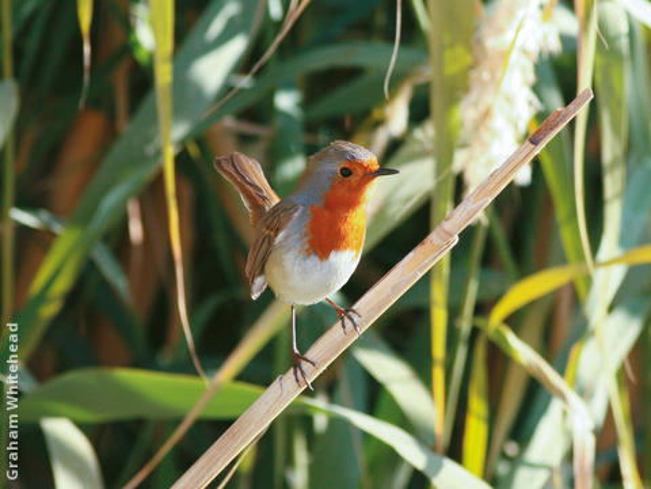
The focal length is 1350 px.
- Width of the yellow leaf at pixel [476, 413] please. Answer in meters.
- 0.012 m.
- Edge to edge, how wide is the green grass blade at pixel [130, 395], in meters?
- 0.027 m.
